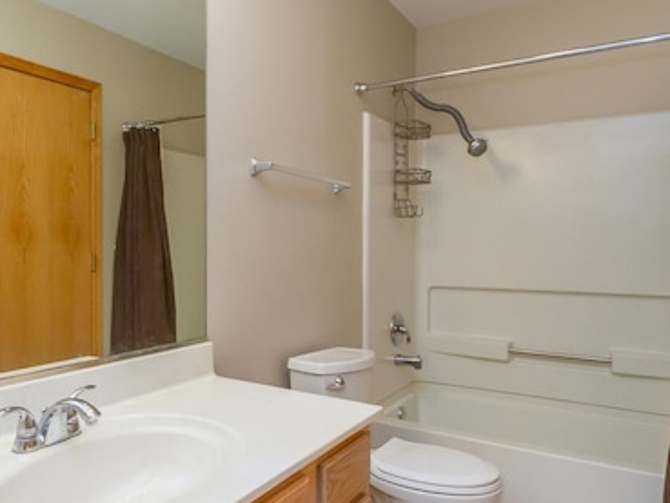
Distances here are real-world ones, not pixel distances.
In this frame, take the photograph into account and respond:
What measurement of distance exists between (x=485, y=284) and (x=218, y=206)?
181 centimetres

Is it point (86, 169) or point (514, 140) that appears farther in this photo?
point (514, 140)

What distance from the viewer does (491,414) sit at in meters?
2.92

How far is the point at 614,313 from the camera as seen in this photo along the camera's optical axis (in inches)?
108

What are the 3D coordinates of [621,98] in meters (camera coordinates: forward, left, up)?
(2.74, -1.33, 0.72)

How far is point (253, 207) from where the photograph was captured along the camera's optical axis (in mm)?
1737

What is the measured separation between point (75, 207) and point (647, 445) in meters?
2.67

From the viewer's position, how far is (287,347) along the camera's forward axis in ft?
6.31

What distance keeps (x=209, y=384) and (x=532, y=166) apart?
2115mm

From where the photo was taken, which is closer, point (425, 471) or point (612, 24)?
point (425, 471)

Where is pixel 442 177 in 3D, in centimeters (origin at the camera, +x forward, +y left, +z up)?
(306, -57, 41)

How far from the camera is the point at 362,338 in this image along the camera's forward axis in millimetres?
2479

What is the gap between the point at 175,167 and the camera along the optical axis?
1.45 m

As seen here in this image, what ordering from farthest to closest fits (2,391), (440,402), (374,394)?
(440,402)
(374,394)
(2,391)

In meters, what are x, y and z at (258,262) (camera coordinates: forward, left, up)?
(1.77, 0.26, -0.04)

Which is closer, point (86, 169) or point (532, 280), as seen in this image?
point (86, 169)

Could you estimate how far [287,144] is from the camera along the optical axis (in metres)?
1.91

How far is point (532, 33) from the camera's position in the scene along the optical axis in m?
2.90

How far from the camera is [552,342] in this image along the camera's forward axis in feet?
9.33

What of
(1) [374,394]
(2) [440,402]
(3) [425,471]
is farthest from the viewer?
(2) [440,402]

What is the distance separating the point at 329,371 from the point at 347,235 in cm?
72

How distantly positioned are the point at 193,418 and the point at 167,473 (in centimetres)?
12

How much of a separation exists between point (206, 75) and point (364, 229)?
3.79 ft
